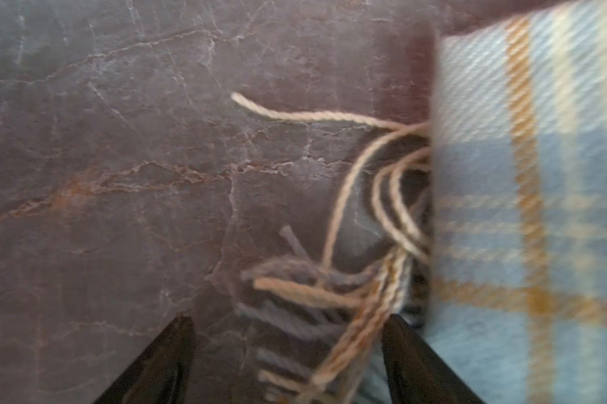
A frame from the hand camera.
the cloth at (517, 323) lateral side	right
